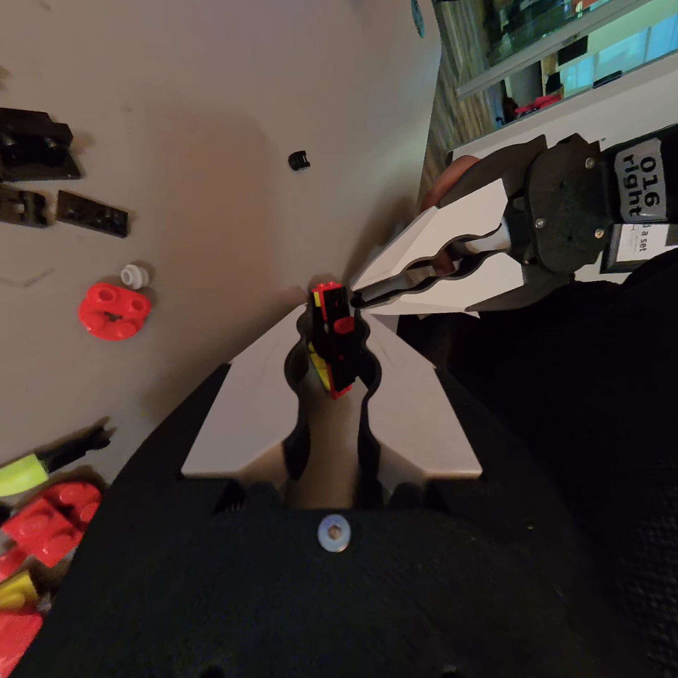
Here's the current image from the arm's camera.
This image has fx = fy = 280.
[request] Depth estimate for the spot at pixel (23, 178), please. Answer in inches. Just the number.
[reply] 2.9
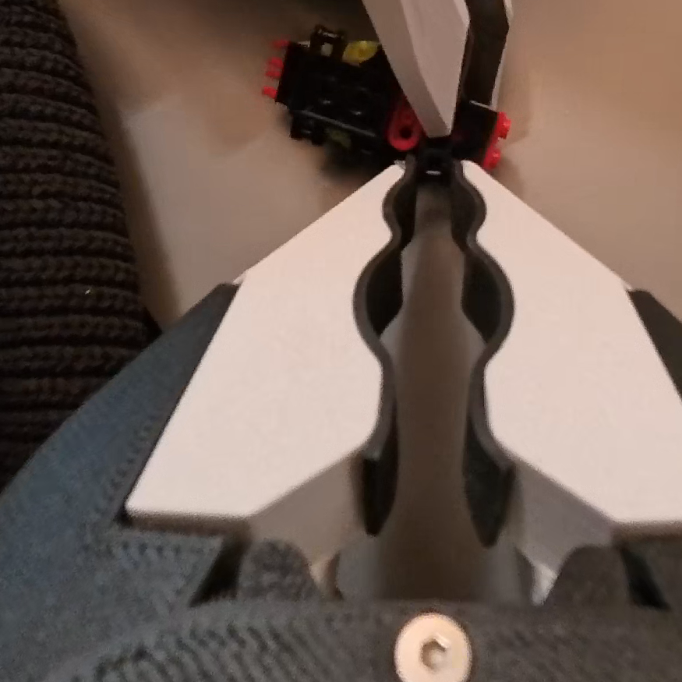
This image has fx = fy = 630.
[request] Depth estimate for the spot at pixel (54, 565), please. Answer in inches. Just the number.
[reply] 2.7
